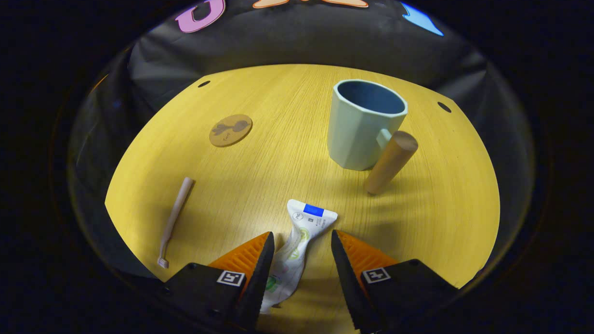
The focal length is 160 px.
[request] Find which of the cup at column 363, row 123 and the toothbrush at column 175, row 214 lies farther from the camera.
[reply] the toothbrush
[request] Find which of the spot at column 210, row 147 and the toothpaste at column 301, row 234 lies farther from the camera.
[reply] the spot at column 210, row 147
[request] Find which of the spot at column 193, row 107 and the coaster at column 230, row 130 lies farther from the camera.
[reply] the spot at column 193, row 107
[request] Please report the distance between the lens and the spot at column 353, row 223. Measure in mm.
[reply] about 160 millimeters
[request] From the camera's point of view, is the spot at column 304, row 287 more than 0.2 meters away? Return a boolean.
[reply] false
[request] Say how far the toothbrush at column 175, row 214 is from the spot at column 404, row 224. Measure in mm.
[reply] about 324 millimeters
